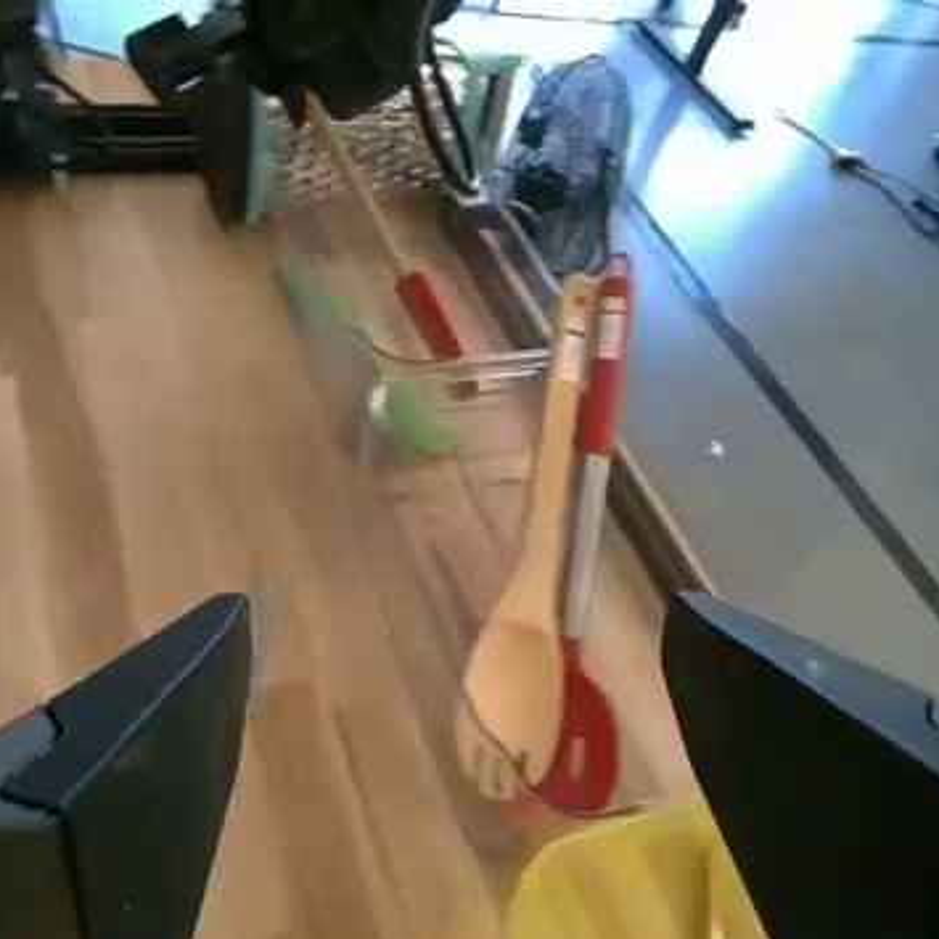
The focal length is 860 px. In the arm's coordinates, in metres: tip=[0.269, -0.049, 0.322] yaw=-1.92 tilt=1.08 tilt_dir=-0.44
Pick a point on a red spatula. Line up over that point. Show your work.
Red spatula: pixel (585, 503)
Going straight down, the gripper lands: below the picture
Error right in the picture ≈ 0.146 m
Error up in the picture ≈ 0.250 m
Picture right, in the arm's axes = (cos(yaw), sin(yaw)) = (cos(-1.92), sin(-1.92)) = (-0.342, -0.940)
Picture up, in the arm's axes = (-sin(yaw), cos(yaw)) = (0.940, -0.342)
Move = error right × picture right + error up × picture up = 0.146 × (-0.342, -0.940) + 0.250 × (0.940, -0.342) = (0.185, -0.223) m
New position = tip + move = (0.269, -0.049) + (0.185, -0.223) = (0.454, -0.272) m
Length of the move = √(0.185² + (-0.223)²) = 0.290 m
Already lined up (within 0.02 m)? 0.290 ≥ 0.02, so no
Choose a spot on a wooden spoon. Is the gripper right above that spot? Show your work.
Wooden spoon: pixel (511, 694)
Going straight down, the gripper lands: below the picture
Error right in the picture ≈ 0.104 m
Error up in the picture ≈ 0.149 m
Picture right, in the arm's axes = (cos(yaw), sin(yaw)) = (cos(-1.92), sin(-1.92)) = (-0.342, -0.940)
Picture up, in the arm's axes = (-sin(yaw), cos(yaw)) = (0.940, -0.342)
Move = error right × picture right + error up × picture up = 0.104 × (-0.342, -0.940) + 0.149 × (0.940, -0.342) = (0.104, -0.149) m
New position = tip + move = (0.269, -0.049) + (0.104, -0.149) = (0.373, -0.198) m
Length of the move = √(0.104² + (-0.149)²) = 0.182 m
Lined up (within 0.02 m)? 0.182 ≥ 0.02, so no
